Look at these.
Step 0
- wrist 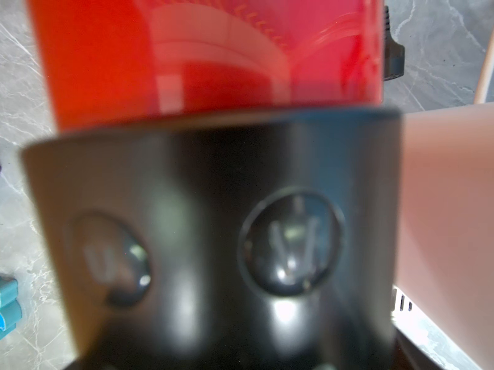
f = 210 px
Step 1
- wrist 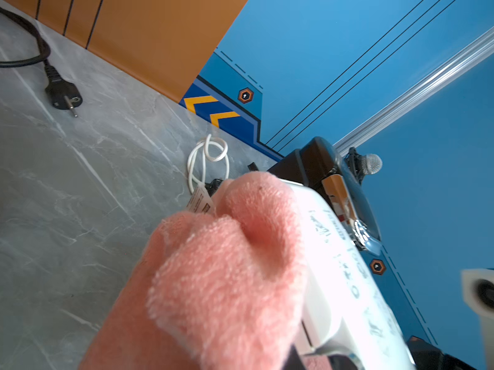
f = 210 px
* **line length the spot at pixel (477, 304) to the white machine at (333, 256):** 137 mm
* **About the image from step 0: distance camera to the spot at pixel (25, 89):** 228 mm
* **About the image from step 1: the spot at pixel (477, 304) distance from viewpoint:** 159 mm
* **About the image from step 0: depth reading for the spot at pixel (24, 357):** 294 mm
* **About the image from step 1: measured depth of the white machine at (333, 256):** 133 mm
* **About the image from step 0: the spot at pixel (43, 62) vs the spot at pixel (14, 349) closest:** the spot at pixel (43, 62)
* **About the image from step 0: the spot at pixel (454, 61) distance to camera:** 197 mm
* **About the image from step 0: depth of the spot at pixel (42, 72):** 224 mm
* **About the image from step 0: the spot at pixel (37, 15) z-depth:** 215 mm
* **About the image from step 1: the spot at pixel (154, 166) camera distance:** 379 mm
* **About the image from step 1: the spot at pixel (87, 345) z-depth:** 212 mm
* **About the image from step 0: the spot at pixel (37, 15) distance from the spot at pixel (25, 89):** 72 mm
